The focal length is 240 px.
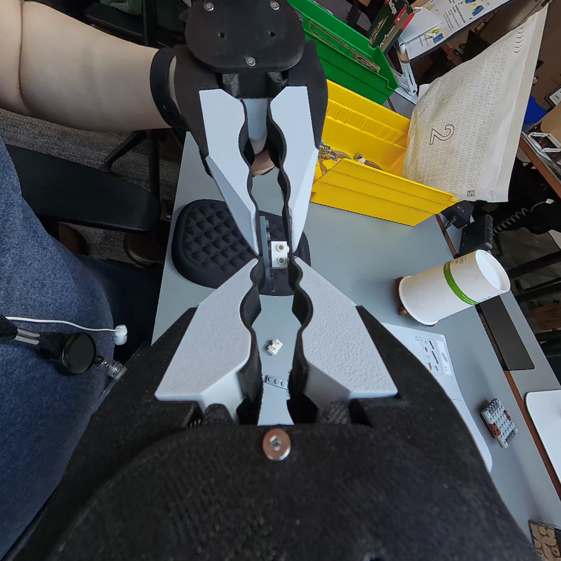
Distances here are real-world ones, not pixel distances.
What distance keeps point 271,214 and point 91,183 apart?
24.7cm

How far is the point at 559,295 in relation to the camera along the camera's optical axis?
2.22 m

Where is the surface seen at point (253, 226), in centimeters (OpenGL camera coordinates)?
(-1.6, 3.2, -13.9)

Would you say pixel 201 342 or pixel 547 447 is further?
pixel 547 447

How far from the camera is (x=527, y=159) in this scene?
1.54 meters

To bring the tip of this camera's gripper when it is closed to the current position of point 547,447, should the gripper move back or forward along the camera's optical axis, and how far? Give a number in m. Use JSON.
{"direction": "forward", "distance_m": 0.232}

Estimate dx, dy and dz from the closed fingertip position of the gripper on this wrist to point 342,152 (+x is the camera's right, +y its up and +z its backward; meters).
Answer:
(0.138, 0.270, -0.365)

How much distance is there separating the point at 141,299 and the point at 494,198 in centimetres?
57.3

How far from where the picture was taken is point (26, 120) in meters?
1.04

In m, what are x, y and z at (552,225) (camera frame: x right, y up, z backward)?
(1.563, 0.318, -1.354)

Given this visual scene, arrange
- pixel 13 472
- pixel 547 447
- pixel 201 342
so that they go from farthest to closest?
pixel 547 447 → pixel 13 472 → pixel 201 342

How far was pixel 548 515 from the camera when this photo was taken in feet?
1.09

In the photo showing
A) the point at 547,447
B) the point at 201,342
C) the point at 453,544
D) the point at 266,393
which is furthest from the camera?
the point at 547,447

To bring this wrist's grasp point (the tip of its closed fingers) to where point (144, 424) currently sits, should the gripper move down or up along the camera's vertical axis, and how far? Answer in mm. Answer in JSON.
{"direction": "down", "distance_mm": 48}

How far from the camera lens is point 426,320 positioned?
0.37 m

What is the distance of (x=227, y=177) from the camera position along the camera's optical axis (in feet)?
0.45

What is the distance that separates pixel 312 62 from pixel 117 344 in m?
0.30

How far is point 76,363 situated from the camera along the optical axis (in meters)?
0.18

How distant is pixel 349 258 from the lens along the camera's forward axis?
15.76 inches

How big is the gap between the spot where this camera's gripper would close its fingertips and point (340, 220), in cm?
31.7

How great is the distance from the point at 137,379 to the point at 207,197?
0.31 m

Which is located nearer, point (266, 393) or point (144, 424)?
point (144, 424)

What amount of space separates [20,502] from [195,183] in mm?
345

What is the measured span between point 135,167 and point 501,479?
5.079 ft

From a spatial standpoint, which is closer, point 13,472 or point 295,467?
point 295,467

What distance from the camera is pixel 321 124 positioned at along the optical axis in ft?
0.48

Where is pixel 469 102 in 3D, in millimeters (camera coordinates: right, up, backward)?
(323, 305, -403)
